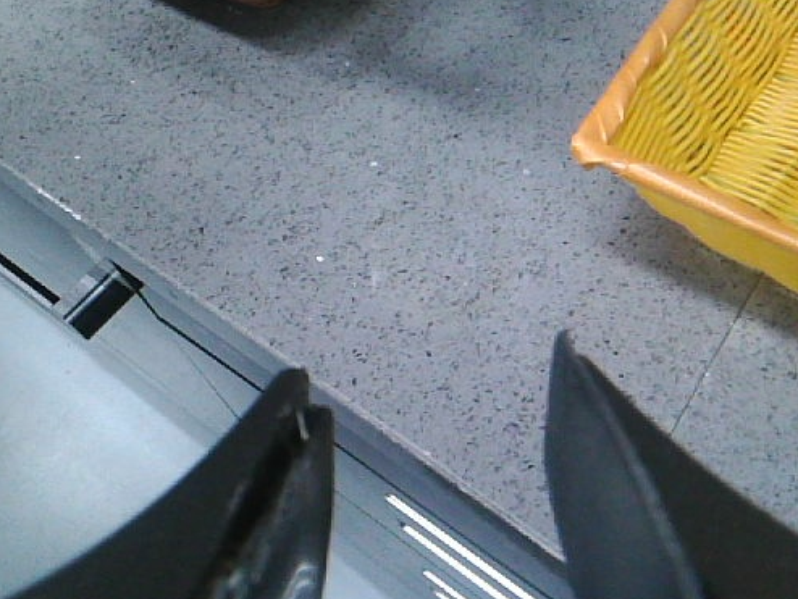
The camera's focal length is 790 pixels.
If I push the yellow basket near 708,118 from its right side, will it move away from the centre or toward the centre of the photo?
toward the centre
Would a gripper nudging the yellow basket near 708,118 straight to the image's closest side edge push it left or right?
right
